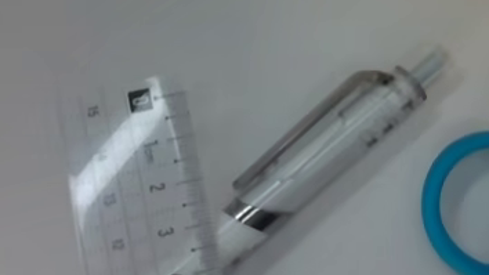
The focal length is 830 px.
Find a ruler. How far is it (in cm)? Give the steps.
Location: (142, 214)
Edges: (82, 250), (211, 225)
Size in pixels = √((211 - 82)² + (250 - 225)²) = 131 px
True size ≈ 3.0 cm
Distance = focal length · true size / size in pixels = 830 · 3.0 / 131 = 19.0 cm
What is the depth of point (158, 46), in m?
0.21
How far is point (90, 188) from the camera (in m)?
0.20
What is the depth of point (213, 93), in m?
0.20
